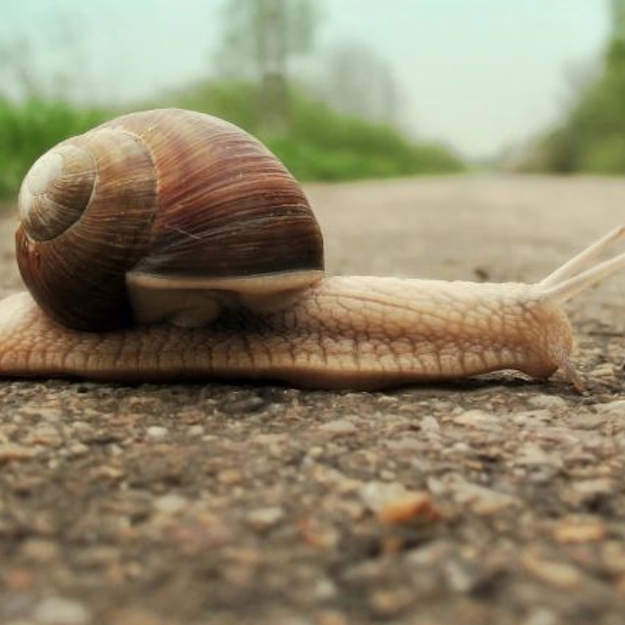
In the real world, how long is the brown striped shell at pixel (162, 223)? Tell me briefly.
A ruler laid along the brown striped shell at pixel (162, 223) would read about 0.038 meters.

